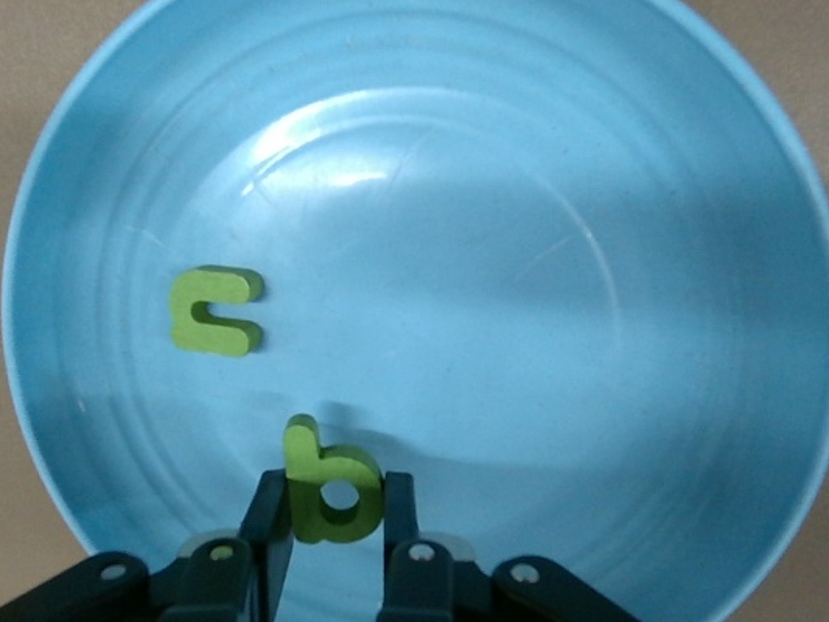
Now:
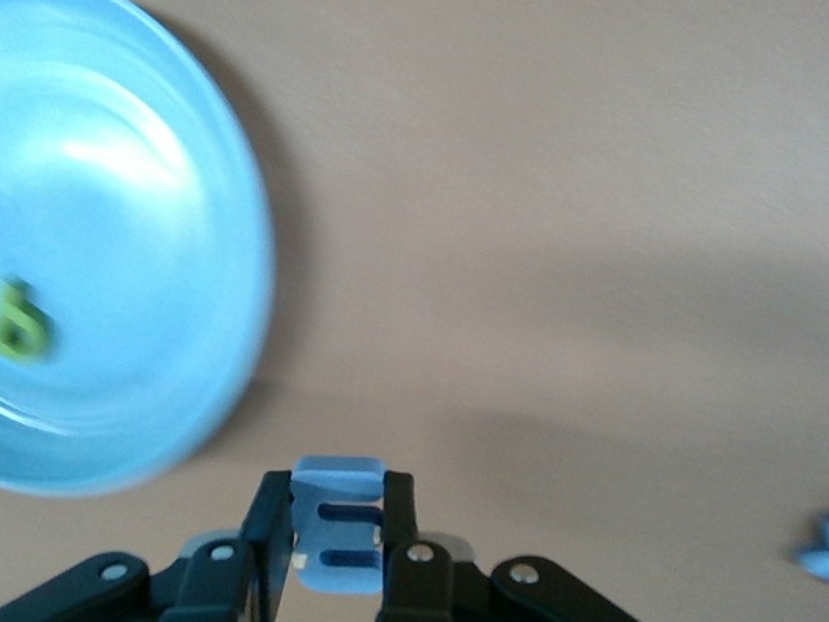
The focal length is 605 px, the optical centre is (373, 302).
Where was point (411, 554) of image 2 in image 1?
on the gripper
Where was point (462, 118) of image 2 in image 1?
out of view
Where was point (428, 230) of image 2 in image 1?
out of view
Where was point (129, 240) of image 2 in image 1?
[522, 347]
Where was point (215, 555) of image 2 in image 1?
on the gripper
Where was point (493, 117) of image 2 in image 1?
out of view
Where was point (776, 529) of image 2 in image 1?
out of view
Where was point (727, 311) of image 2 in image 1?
out of view
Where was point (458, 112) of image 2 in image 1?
out of view
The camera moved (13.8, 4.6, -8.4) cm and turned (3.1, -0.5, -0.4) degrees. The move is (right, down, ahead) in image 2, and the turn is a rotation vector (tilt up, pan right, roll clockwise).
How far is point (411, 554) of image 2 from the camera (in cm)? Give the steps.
Match in image 1: it moves with the camera, so can't triangulate
Depth by eye ≈ 11.8 cm
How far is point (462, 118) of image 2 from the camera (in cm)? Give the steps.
Match in image 1: out of view, so can't triangulate
Depth by eye ≈ 21.9 cm
